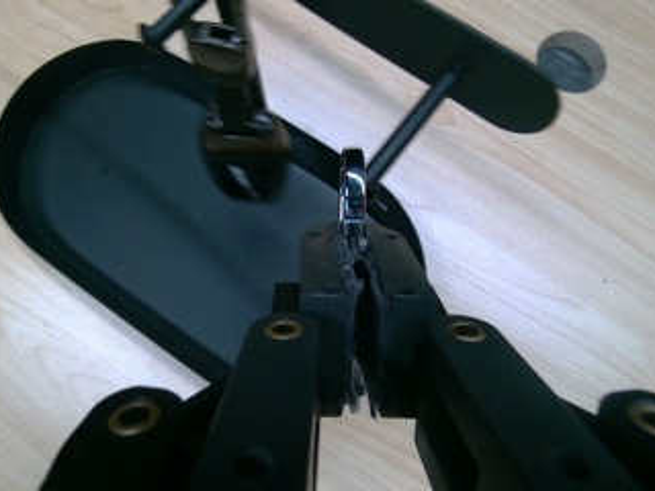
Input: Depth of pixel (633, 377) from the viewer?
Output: From the viewpoint of this photo, pixel (633, 377) is 28.1 centimetres away.
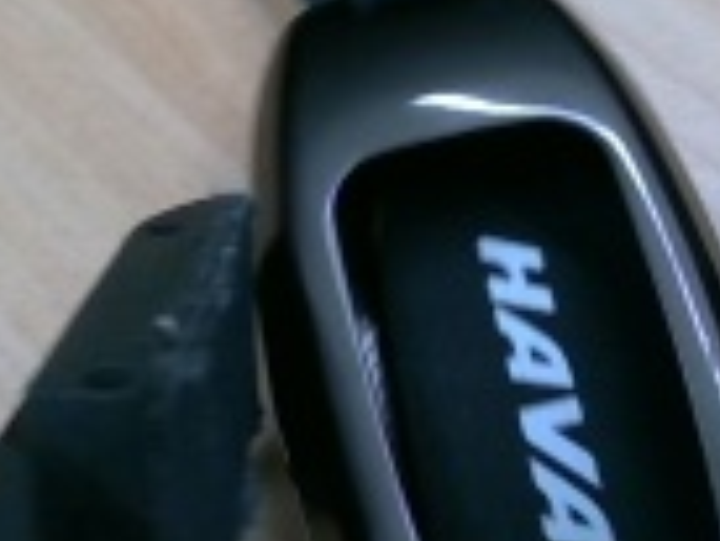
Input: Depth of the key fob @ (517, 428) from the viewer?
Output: From the viewpoint of this photo, the key fob @ (517, 428) is 8.2 centimetres away.
